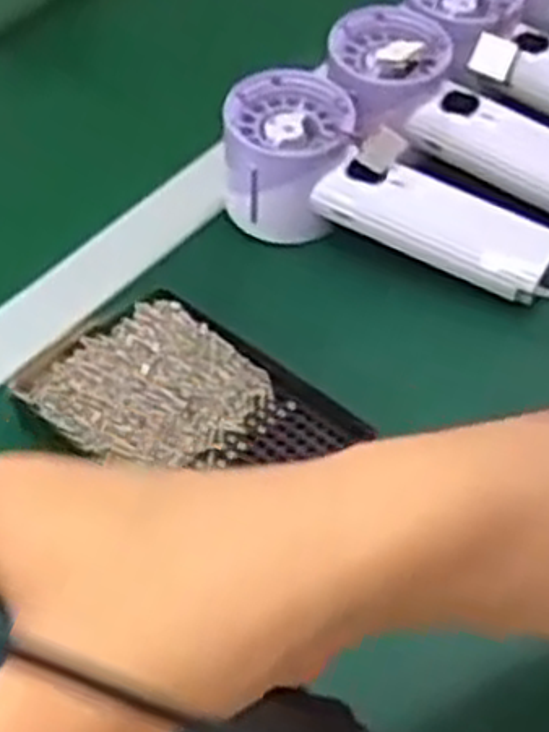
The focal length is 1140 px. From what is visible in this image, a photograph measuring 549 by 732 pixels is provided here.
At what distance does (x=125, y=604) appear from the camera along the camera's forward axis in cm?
25.1

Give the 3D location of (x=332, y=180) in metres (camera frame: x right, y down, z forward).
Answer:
(0.028, -0.089, 0.553)

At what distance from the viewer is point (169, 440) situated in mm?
482

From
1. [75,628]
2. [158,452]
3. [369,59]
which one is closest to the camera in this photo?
[75,628]

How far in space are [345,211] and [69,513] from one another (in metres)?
0.323

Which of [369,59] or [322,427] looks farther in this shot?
[369,59]

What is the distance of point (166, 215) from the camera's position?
61.3 centimetres

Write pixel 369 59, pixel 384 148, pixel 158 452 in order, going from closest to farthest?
pixel 158 452
pixel 384 148
pixel 369 59

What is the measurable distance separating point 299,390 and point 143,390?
6.7cm

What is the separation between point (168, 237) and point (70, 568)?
1.250 ft

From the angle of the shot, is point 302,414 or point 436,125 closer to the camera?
point 302,414

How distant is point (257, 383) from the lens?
50.1 cm

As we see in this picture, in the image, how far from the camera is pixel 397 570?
0.264 m

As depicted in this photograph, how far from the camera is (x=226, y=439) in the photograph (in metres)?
0.484

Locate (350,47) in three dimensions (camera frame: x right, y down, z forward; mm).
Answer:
(40, -168, 608)

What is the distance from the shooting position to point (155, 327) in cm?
52.0

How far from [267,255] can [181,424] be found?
129 mm

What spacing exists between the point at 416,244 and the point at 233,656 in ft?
1.092

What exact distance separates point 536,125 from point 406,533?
0.380 metres

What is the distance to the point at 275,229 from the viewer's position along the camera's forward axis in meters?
0.576

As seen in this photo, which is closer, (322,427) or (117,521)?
(117,521)

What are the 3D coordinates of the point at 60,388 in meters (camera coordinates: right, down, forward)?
(-0.093, 0.010, 0.501)

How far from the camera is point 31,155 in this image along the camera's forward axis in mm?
1224
